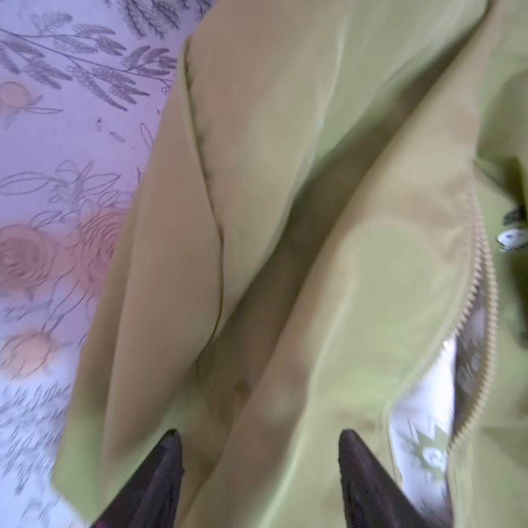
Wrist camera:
How far up or down in the gripper frame must the TCP shift to be aligned with the green fabric at (350,116) (cm)?

8.8 up

Is the green fabric at (350,116) on the gripper's right or left side?

right

Along the direction of approach, how far does the green fabric at (350,116) lie ahead of the tips (cm)? Just the number.

6.9

